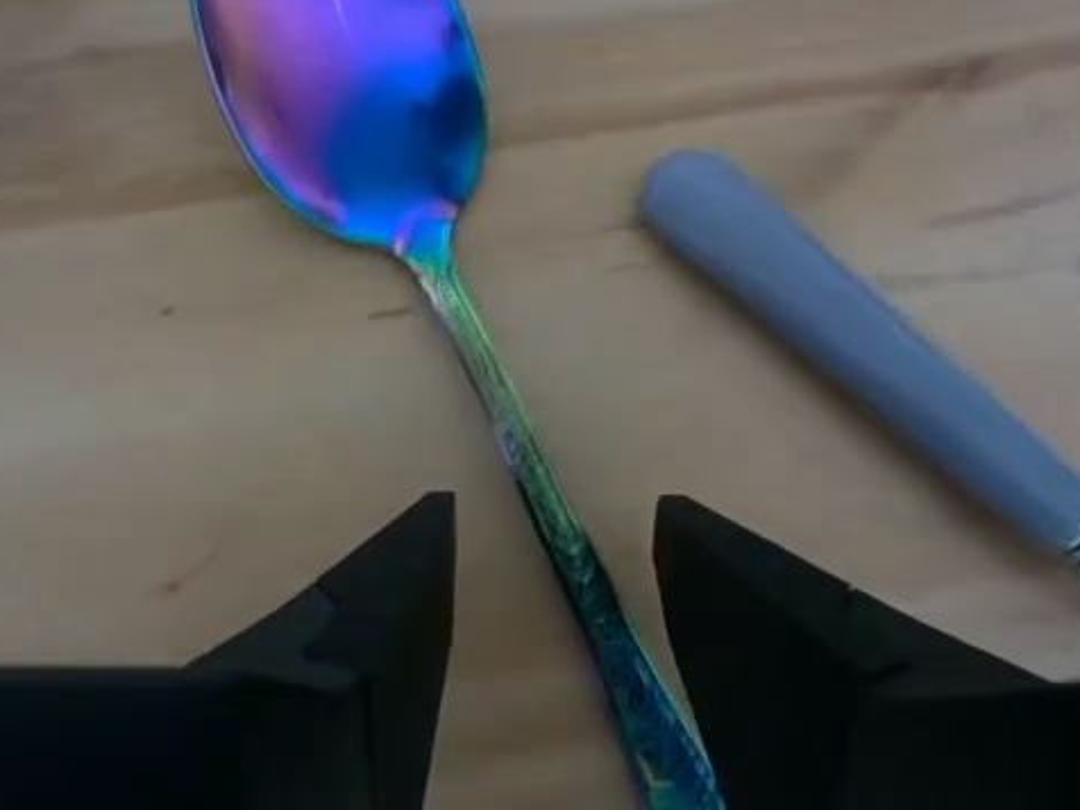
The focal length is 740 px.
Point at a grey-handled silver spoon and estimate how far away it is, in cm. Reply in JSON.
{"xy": [858, 355], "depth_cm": 11.3}
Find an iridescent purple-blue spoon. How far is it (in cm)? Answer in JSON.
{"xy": [355, 105], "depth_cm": 10.9}
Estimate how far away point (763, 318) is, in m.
0.118
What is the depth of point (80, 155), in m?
0.120
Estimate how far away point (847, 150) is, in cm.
12.7
